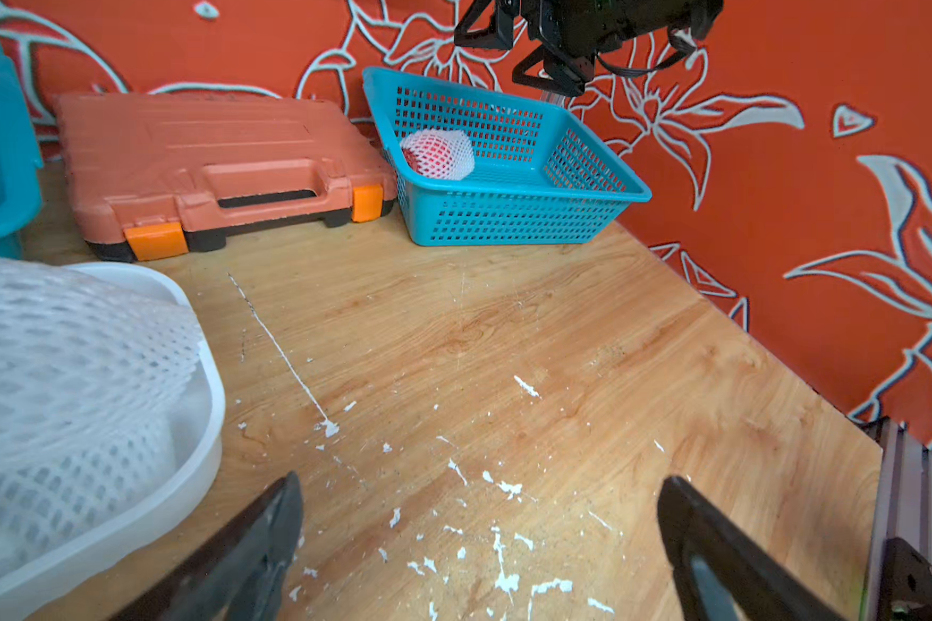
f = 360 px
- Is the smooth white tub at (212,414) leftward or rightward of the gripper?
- left
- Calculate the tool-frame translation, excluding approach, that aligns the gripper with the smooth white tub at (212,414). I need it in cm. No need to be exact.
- left 14 cm, then down 5 cm
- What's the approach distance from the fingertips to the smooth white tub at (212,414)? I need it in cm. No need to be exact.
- about 8 cm
